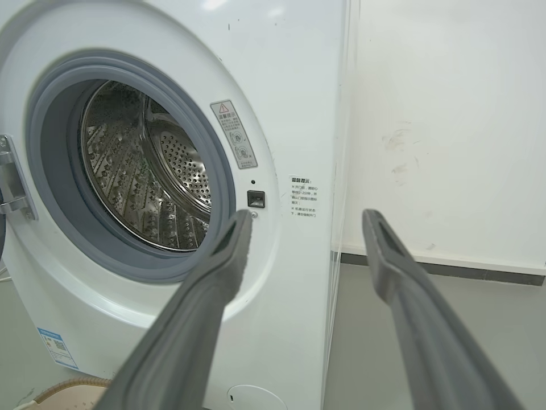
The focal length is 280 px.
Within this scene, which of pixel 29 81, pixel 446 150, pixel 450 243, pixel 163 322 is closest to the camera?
pixel 163 322

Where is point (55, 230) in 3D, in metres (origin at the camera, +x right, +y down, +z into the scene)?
(-0.371, 0.044, 0.509)

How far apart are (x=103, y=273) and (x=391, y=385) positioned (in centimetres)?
64.2

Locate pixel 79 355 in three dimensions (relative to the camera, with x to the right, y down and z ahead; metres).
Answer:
(-0.413, 0.322, 0.626)

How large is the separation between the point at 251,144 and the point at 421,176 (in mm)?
711

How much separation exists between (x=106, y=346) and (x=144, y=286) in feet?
0.62

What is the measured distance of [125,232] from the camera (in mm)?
579

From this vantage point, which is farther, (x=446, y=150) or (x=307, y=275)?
(x=446, y=150)

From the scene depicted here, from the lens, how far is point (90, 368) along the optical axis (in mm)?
638

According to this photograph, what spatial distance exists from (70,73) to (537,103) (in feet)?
3.42

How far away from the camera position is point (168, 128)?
0.80 metres

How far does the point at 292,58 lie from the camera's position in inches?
10.68

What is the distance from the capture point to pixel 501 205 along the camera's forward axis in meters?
0.80

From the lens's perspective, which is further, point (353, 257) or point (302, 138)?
point (353, 257)

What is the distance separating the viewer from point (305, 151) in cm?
30.3

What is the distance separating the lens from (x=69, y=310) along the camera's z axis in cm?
55.8

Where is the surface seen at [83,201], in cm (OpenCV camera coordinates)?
(-34.3, -0.7, 53.8)

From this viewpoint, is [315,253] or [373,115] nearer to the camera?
[315,253]

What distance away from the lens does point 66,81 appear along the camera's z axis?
0.38m

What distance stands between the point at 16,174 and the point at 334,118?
1.693 feet

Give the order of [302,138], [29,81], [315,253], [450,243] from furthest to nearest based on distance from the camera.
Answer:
[450,243], [29,81], [315,253], [302,138]

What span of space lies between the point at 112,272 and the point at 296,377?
361 millimetres

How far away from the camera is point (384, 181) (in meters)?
0.89
